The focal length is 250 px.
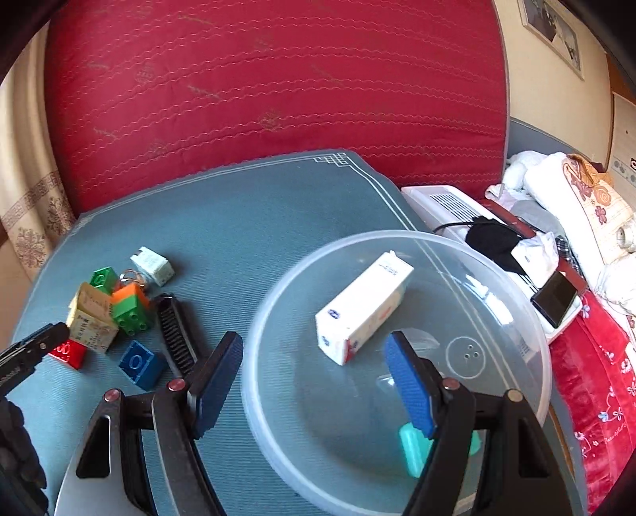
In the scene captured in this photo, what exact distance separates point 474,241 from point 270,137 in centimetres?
53.0

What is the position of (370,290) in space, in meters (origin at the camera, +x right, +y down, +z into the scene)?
(0.037, 0.012, 0.152)

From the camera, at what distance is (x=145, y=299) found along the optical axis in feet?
0.700

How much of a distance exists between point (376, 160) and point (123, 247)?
0.650m

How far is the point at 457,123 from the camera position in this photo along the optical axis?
59.8 cm

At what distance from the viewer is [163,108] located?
423 millimetres

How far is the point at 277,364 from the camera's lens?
153mm

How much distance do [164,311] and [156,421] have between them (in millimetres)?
173

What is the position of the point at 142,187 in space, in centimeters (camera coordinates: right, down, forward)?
(-46.8, -23.3, 52.2)

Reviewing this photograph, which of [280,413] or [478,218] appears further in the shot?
[478,218]

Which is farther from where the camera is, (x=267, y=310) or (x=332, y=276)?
(x=332, y=276)

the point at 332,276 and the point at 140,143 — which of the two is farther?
the point at 140,143

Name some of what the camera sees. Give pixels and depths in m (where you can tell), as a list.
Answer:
- clear bowl (254,357)
- phone (557,298)
- white appliance (449,206): 0.537 m
- white carton (366,310): 0.143 m
- teal block (413,453): 0.104 m

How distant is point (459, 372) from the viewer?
14.7cm

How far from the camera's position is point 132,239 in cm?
31.8

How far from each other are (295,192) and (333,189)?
59mm

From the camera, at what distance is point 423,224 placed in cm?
30.0

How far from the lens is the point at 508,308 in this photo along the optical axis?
0.157m
